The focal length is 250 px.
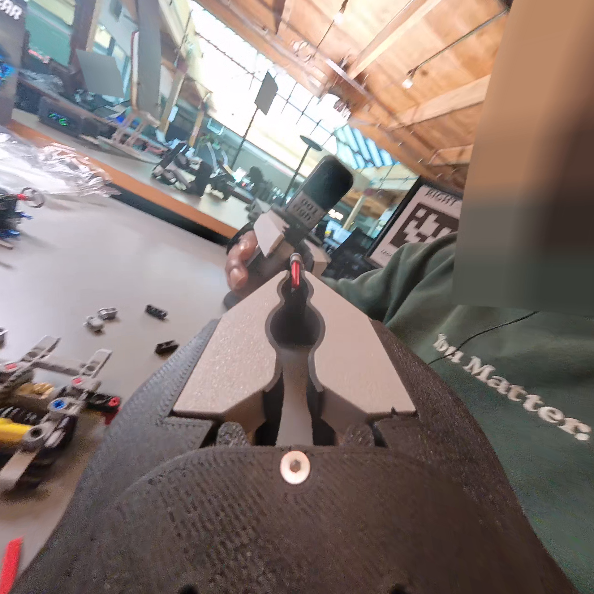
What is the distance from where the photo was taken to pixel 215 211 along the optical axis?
2.481 feet

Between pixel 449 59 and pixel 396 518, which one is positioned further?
pixel 449 59

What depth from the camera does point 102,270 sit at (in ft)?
1.032

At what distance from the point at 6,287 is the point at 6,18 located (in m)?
0.517

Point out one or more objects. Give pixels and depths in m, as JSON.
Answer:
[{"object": "red axle", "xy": [294, 273], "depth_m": 0.133}]

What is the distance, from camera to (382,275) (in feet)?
1.411

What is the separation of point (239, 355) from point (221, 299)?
346 mm

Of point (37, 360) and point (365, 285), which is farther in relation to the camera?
point (365, 285)

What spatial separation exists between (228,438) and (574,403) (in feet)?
0.770

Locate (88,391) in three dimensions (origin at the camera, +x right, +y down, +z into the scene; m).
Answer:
(-0.127, 0.058, 0.152)

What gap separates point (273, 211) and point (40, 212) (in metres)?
0.367

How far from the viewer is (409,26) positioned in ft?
8.757

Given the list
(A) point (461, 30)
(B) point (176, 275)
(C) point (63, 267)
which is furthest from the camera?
(A) point (461, 30)

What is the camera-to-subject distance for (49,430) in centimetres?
13.5

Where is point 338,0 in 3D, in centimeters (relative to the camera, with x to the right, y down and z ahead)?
(53.4, -380.8, 320.0)

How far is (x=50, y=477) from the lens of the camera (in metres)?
0.131

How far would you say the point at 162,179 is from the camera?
73.6 cm

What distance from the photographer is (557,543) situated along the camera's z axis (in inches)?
5.49
